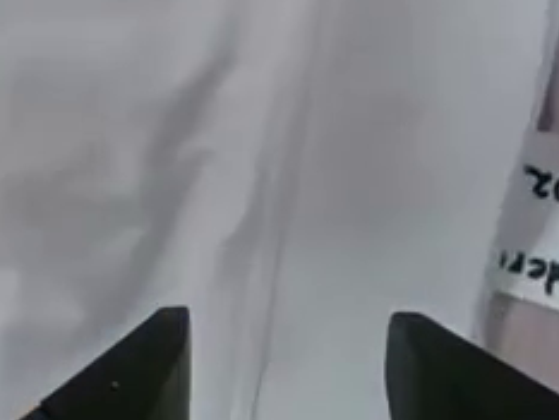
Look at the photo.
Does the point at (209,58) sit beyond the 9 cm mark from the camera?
yes
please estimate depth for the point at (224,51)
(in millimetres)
Maybe 158 mm.
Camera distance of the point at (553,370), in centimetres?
17.6 cm or so.
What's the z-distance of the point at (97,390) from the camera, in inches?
The point at (97,390) sits about 3.1 in away.
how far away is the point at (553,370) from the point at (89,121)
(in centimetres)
It comes to 11.5 cm.
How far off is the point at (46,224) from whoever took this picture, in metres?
Somewhere near 0.166 m.
